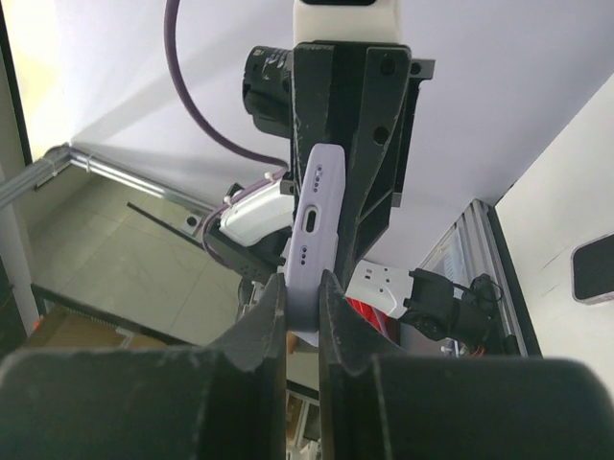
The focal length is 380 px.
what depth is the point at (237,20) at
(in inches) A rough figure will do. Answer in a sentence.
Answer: In camera coordinates, the point at (237,20) has a depth of 26 in.
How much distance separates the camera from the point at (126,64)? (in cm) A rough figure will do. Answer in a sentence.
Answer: From the viewpoint of this photo, the point at (126,64) is 76 cm away.
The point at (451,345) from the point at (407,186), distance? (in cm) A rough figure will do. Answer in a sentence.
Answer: The vector from the point at (451,345) to the point at (407,186) has a length of 34 cm.
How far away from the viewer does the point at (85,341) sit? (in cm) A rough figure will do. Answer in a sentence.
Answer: Measured from the camera, the point at (85,341) is 260 cm away.
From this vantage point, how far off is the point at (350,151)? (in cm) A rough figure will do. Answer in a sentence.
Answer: Looking through the camera, the point at (350,151) is about 18 cm away.
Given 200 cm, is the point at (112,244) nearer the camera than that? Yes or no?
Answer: no
